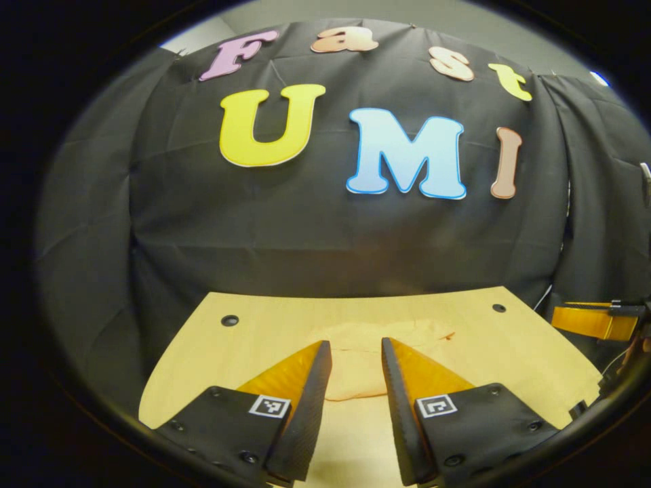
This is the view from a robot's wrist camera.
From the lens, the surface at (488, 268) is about 0.712 metres away.
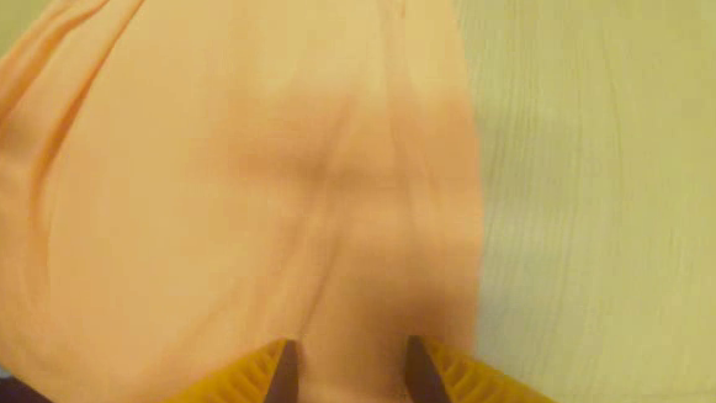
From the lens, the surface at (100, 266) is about 0.144 metres away.
